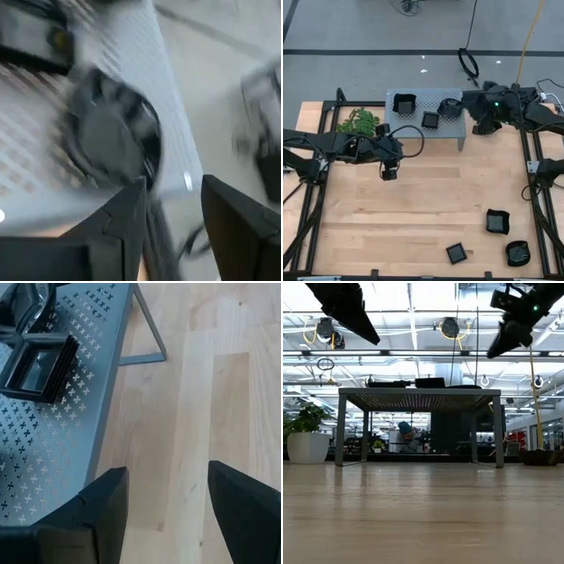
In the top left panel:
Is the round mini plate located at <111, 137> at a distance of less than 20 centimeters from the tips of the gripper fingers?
Yes.
